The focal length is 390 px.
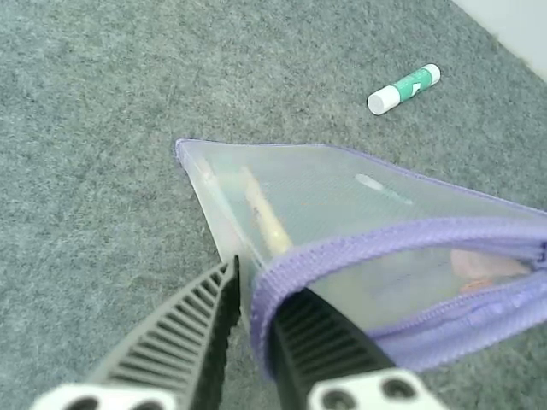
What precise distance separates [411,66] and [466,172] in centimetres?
12.2

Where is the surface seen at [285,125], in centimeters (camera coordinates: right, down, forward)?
(1.1, -6.9, 33.1)

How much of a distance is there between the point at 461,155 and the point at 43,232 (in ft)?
1.250

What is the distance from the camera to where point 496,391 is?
1.183ft

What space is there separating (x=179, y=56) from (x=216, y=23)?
48 mm

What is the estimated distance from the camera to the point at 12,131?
25.4 centimetres

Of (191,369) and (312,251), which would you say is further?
(312,251)

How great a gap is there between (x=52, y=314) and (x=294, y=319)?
0.663 feet

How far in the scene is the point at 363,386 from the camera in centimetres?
7.6

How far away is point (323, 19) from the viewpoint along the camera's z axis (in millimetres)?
367

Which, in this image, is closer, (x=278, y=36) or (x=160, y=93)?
(x=160, y=93)

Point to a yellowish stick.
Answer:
[266,218]

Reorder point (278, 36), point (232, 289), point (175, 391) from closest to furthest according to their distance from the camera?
point (175, 391) < point (232, 289) < point (278, 36)

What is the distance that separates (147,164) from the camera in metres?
0.282

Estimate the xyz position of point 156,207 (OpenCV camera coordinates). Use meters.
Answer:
(-0.083, 0.001, 0.279)

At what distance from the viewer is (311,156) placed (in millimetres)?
292

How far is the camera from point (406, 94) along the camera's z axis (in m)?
0.370

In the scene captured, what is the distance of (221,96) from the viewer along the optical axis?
31.3cm
